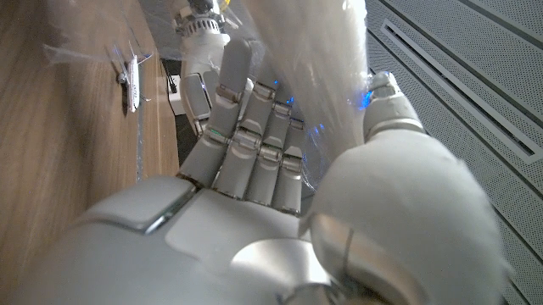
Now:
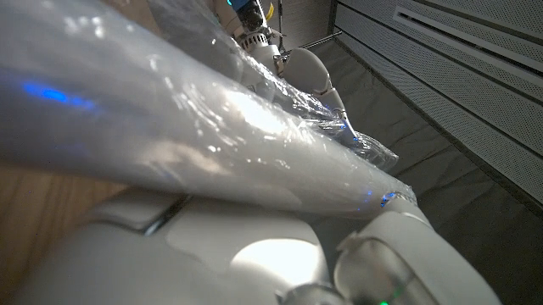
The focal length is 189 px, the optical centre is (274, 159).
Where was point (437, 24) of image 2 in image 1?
[415, 46]
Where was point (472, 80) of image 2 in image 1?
[433, 105]
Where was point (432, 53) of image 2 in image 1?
[406, 72]
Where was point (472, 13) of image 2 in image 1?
[444, 43]
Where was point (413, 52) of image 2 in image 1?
[391, 67]
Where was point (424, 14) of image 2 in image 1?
[406, 34]
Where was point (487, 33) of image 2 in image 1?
[452, 66]
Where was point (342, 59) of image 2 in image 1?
hidden
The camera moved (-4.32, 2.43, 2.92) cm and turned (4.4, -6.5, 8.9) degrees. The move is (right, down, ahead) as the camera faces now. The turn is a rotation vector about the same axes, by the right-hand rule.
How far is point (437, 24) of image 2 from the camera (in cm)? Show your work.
Match in image 1: (415, 46)
Lens distortion: small, but non-square pixels can throw off triangulation
Estimated depth ≈ 113.5 cm
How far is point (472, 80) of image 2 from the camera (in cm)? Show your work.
Match in image 1: (433, 105)
Lens distortion: small, but non-square pixels can throw off triangulation
Estimated depth ≈ 108.6 cm
